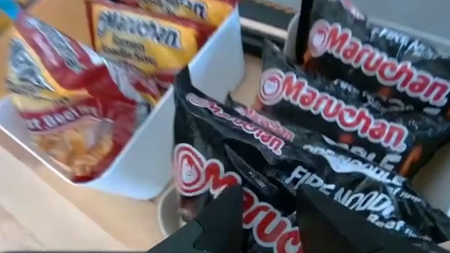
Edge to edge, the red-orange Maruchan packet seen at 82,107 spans 104 mm.
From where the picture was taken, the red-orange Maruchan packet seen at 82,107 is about 200 mm away.
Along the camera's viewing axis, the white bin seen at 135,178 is 217 mm out.
